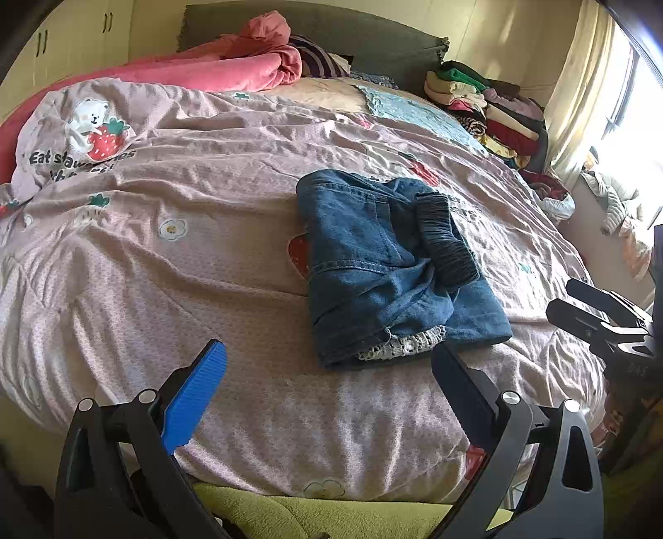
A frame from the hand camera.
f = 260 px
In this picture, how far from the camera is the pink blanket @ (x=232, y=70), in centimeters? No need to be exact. 54 centimeters
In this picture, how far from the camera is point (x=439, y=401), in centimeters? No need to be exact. 16 centimeters
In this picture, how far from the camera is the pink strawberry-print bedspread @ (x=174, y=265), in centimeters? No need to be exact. 19 centimeters
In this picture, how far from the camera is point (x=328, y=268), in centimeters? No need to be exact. 17 centimeters
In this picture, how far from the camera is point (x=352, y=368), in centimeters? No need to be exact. 17 centimeters
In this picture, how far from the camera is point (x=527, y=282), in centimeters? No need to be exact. 28 centimeters
